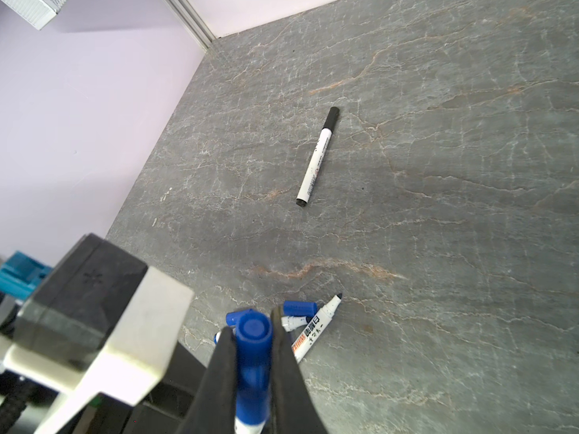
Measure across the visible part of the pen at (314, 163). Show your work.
Actual size ≈ 13.9 cm
Edge pixels: (300, 205), (335, 106)
Size in pixels = √((335 − 300)² + (205 − 106)²) = 105 px
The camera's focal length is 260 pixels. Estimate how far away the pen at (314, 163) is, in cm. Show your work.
Distance from the camera = focal length × actual size ÷ size in pixels = 260 × 13.9 ÷ 105 = 34.4 cm
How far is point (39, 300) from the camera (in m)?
0.074
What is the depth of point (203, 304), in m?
0.367
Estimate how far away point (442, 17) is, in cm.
33.4
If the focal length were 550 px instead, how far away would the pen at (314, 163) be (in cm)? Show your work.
Distance from the camera = focal length × actual size ÷ size in pixels = 550 × 13.9 ÷ 105 = 72.8 cm
